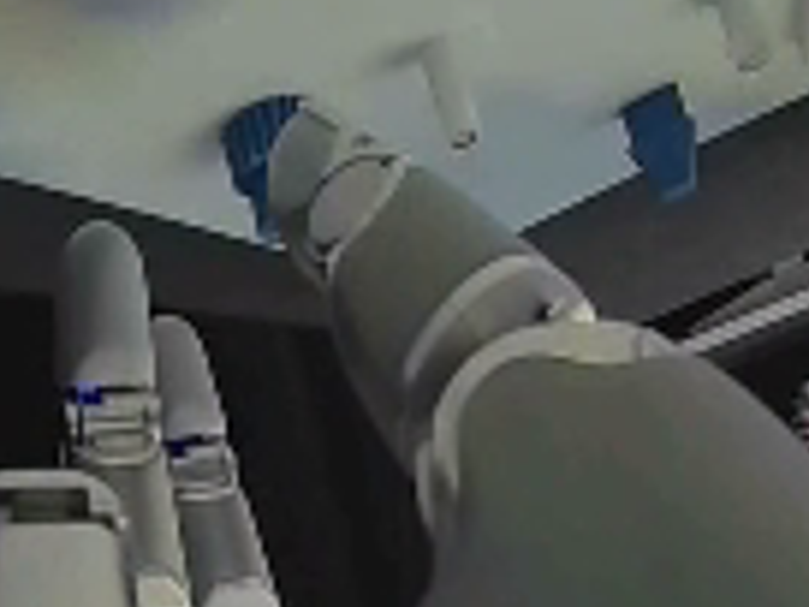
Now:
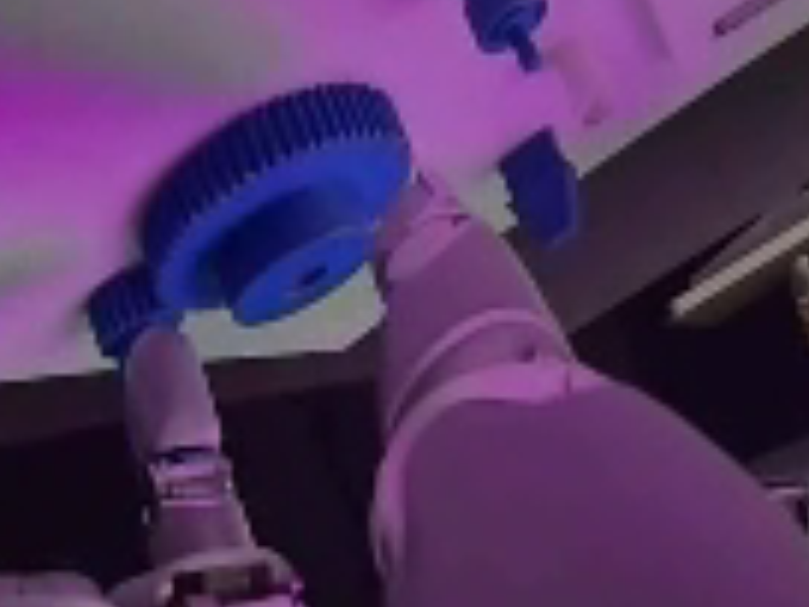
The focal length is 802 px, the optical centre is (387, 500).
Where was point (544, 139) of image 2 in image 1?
[670, 94]
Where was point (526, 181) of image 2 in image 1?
[650, 131]
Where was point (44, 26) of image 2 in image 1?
out of view
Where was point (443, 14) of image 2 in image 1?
out of view
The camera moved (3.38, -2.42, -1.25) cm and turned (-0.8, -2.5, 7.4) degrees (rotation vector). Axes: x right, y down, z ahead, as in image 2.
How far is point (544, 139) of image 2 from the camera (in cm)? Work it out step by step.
Match in image 1: (670, 94)
Lens distortion: too large to triangulate
Depth ≈ 21.9 cm
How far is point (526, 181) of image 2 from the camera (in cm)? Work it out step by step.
Match in image 1: (650, 131)
Lens distortion: too large to triangulate
Depth ≈ 22.2 cm
